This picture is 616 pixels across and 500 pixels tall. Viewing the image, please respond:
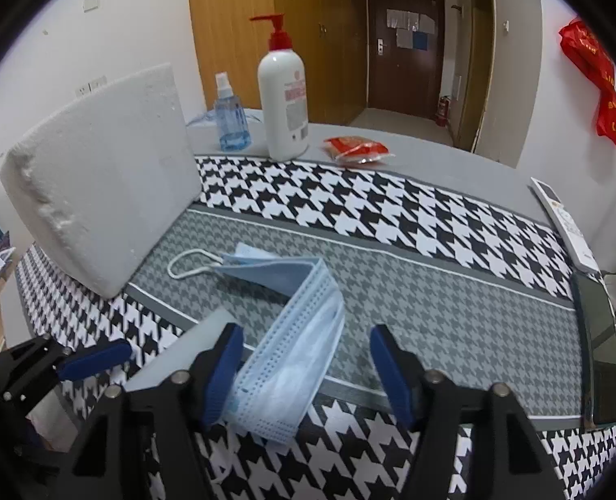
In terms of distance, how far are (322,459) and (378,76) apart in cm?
385.7

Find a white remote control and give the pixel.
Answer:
[566, 227]

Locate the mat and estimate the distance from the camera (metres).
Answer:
(427, 311), 0.150 metres

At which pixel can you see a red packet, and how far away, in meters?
[356,147], 0.270 meters

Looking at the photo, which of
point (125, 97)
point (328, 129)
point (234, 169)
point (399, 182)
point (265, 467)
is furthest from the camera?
point (328, 129)

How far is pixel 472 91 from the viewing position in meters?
1.63

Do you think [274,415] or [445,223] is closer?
[274,415]

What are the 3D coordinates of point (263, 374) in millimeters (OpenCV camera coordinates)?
(-21, 58, 104)

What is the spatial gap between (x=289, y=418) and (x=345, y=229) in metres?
0.15

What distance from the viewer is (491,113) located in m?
1.13

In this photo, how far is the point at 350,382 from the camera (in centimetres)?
12.2

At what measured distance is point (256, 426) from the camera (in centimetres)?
9.2

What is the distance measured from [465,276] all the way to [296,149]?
24.6 centimetres

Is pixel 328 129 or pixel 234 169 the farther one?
pixel 328 129

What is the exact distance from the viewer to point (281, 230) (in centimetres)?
21.2

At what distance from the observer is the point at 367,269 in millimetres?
177

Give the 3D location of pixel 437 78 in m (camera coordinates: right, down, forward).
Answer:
(1.746, -2.372, 2.449)

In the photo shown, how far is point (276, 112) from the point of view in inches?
10.18

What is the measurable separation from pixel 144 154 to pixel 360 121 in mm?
2991

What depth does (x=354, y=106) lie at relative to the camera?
2624 mm

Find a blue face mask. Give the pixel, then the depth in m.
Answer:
(289, 352), 0.112 m

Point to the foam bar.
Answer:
(183, 352)
